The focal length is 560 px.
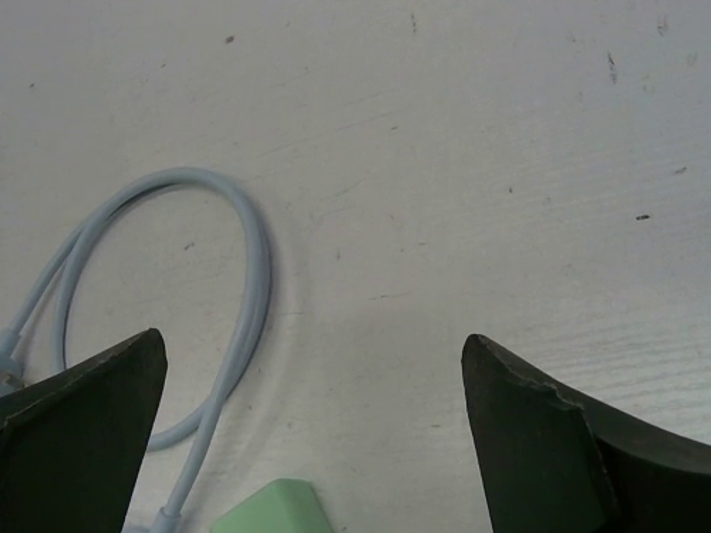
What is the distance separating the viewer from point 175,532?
250 millimetres

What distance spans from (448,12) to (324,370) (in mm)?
189

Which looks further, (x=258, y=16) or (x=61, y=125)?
(x=61, y=125)

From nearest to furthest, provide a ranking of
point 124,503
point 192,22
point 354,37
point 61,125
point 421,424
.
point 124,503, point 421,424, point 354,37, point 192,22, point 61,125

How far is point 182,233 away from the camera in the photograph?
1.034 feet

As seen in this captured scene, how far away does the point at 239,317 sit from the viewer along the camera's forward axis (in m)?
0.266

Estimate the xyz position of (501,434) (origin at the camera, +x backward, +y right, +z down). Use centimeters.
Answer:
(-11.6, 3.0, 3.5)

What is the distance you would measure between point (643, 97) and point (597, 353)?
0.347 ft

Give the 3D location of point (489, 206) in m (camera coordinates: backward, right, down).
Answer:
(-0.239, 0.057, -0.025)

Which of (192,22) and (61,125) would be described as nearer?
(192,22)

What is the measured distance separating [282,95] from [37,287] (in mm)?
198

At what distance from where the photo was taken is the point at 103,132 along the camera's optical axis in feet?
1.260

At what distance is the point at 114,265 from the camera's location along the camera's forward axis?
1.090 feet

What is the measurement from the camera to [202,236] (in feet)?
1.009

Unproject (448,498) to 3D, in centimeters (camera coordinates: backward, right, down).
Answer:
(-20.5, 3.5, 8.6)

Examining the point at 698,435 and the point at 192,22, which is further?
the point at 192,22

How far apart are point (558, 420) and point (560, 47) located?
0.691 feet

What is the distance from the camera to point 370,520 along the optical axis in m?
0.215

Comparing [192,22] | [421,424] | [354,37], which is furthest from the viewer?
[192,22]

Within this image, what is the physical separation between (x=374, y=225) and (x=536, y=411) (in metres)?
0.172

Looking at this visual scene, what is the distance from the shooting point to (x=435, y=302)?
23.5cm

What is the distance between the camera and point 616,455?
7.3 centimetres

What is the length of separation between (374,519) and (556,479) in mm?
144
